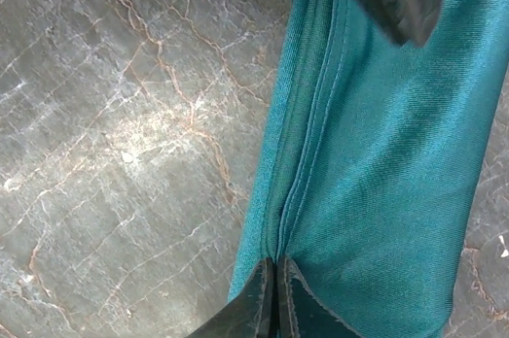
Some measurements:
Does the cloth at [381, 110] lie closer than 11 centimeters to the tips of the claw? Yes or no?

Yes

